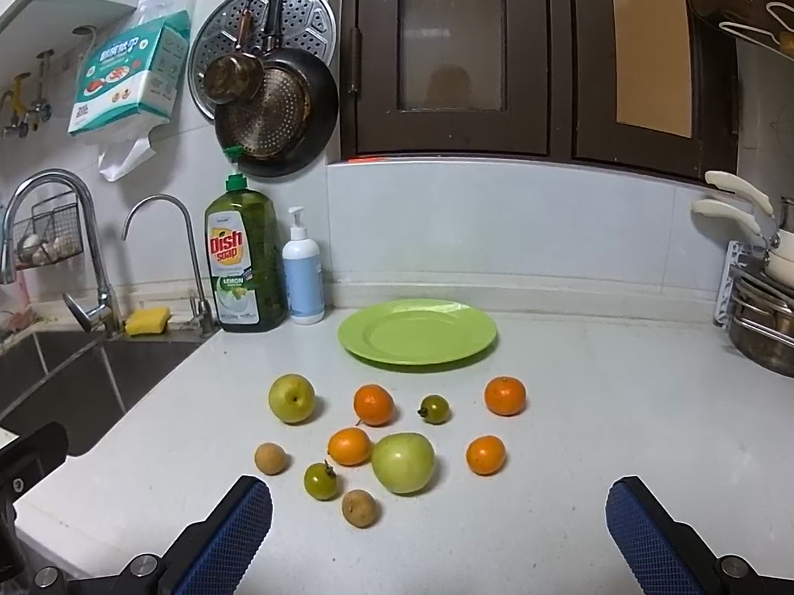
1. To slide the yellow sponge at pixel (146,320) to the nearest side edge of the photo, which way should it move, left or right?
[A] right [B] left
[B]
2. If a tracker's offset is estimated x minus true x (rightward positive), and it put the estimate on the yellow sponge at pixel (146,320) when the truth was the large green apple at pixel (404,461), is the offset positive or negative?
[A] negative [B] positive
[A]
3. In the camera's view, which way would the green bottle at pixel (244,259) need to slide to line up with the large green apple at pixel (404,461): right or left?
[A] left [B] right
[B]
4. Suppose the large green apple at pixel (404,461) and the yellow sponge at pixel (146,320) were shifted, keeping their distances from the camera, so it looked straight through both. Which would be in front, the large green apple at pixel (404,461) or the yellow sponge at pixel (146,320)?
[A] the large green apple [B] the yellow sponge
[A]
